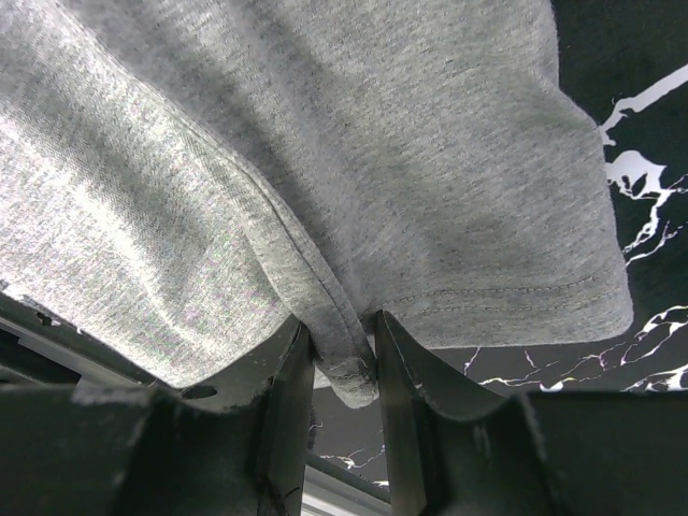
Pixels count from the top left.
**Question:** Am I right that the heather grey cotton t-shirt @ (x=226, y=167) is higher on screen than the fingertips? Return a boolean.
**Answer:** True.

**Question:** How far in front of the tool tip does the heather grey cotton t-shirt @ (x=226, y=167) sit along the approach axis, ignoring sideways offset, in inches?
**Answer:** Approx. 0.5 inches.

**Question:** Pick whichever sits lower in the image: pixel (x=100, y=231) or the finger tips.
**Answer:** The finger tips.

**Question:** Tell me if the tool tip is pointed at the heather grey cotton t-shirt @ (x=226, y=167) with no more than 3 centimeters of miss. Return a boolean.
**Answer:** false

